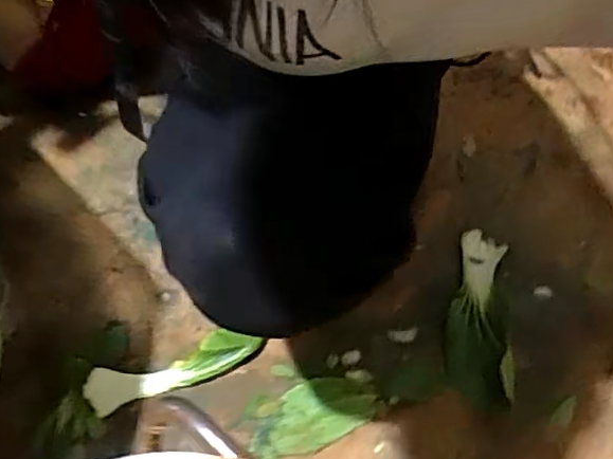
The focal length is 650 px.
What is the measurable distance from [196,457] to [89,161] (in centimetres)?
57.0

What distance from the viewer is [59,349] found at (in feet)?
1.91

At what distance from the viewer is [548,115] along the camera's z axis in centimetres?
73.6

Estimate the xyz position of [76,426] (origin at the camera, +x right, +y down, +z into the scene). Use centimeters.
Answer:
(-19.0, 16.3, 54.0)

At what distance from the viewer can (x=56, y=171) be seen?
701mm

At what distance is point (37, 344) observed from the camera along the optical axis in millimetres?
578

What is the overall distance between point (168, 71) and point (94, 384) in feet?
1.03

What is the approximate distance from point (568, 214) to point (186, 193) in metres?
0.48

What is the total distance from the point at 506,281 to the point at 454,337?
0.250 feet

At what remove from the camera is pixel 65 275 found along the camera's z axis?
2.036ft

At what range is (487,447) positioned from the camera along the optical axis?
0.55 metres

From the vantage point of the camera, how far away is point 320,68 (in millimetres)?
308

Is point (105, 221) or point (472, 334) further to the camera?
point (105, 221)

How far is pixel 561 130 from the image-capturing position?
724 millimetres

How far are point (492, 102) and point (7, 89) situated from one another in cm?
58.7

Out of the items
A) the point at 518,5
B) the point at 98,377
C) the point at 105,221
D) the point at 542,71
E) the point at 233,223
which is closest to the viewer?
the point at 518,5

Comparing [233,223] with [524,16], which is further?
[233,223]

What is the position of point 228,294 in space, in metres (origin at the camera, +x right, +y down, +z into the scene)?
(-0.036, 0.030, 0.301)

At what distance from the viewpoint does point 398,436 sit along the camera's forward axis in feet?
1.81

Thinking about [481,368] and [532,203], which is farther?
[532,203]

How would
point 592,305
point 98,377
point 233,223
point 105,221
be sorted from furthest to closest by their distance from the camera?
point 105,221 → point 592,305 → point 98,377 → point 233,223

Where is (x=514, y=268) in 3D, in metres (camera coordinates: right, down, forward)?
(0.197, 0.037, 0.623)

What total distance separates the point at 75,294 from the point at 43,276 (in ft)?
0.12
